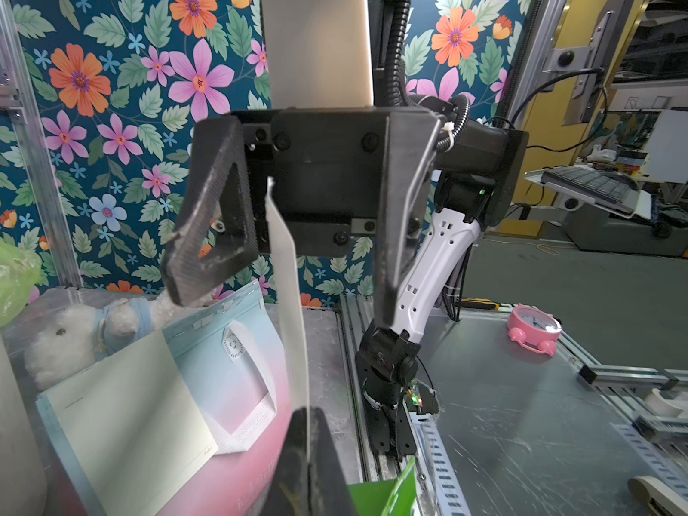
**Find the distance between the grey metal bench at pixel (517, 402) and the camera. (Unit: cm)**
60 cm.

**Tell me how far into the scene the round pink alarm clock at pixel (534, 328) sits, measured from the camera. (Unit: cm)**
74 cm.

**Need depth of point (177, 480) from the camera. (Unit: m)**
0.24 m.

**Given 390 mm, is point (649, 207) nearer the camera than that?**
No.

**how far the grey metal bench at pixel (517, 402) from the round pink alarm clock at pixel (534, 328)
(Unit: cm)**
22 cm.

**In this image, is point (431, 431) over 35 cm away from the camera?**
Yes.

